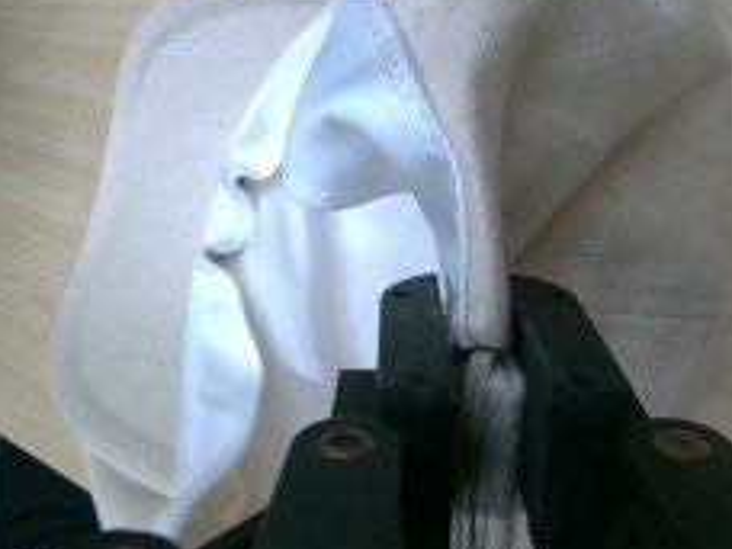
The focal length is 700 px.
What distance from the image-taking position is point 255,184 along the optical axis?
25.5cm

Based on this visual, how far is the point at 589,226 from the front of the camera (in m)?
0.146

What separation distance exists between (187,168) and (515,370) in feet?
0.720

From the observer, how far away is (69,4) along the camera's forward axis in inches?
13.26

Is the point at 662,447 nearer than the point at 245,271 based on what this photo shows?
Yes

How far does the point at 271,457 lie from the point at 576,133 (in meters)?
0.168

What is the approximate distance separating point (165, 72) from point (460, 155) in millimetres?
228

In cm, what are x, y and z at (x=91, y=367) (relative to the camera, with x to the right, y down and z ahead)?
(-11.8, 4.0, 30.7)

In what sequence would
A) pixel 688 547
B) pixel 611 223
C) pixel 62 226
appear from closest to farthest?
pixel 688 547
pixel 611 223
pixel 62 226

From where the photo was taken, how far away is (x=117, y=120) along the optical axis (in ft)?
0.998

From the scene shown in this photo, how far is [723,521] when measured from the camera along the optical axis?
2.27 inches

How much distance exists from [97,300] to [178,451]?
0.079 m

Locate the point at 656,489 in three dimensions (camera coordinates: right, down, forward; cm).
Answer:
(2.7, 2.0, 6.3)

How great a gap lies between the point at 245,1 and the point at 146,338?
13.9cm

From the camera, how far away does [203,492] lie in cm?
25.5

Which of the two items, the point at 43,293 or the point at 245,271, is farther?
the point at 43,293

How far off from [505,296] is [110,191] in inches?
9.85

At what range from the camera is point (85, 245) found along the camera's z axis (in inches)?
12.33

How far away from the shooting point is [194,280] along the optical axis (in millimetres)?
267

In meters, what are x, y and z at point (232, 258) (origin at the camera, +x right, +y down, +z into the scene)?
(-0.048, -0.006, 0.259)

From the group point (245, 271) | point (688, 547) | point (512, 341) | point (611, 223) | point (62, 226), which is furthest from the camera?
point (62, 226)

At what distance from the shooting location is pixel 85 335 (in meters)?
0.310

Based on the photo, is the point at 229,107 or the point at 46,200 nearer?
the point at 229,107
